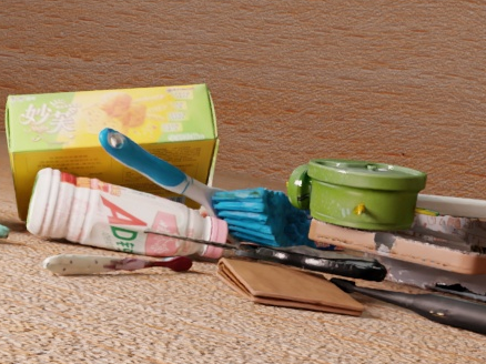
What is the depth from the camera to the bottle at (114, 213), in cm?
101.7
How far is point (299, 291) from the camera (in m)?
0.874
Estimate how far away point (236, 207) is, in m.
1.022
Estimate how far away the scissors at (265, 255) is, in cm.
92.9
